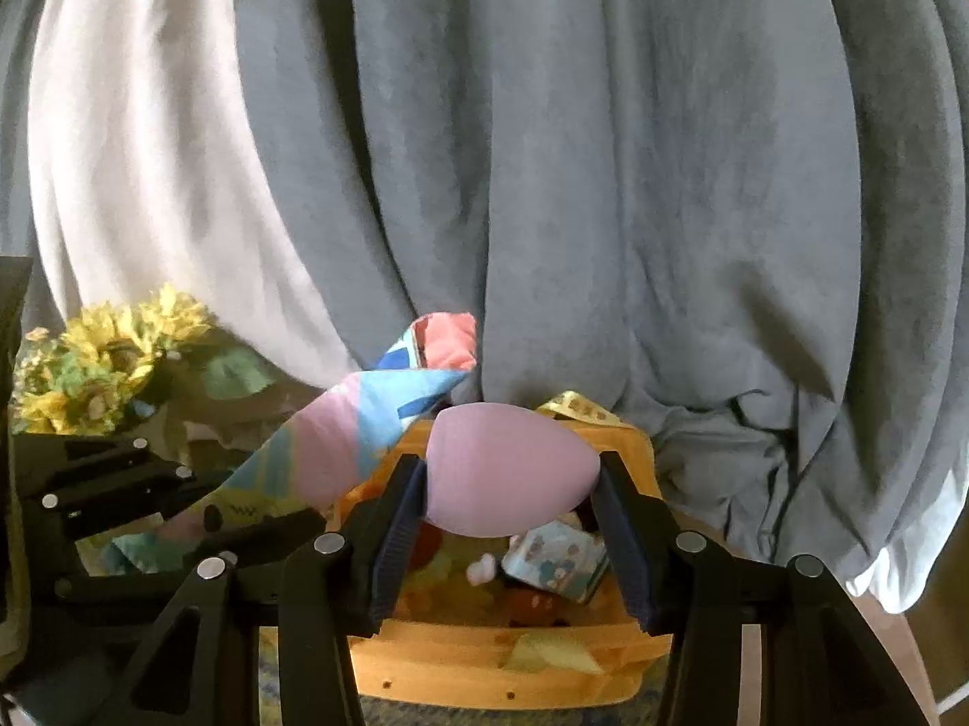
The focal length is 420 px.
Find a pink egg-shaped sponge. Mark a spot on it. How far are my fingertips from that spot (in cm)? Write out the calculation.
Where the fingertips would meet: at (510, 465), depth ≈ 12.9 cm
Pink egg-shaped sponge: at (506, 470), depth ≈ 9.4 cm
Ahead = object depth - fingertip depth = 9.4 - 12.9 = -3.5 cm
Right of the fingertips ≈ -0.1 cm
Down from the fingertips ≈ -0.8 cm
Total distance = sqrt(ahead^2 + right^2 + down^2) = sqrt((-3.5)^2 + (-0.1)^2 + (-0.8)^2) = 3.6 cm
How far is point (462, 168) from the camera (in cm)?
31.5
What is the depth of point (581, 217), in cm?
28.6
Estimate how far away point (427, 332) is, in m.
0.184
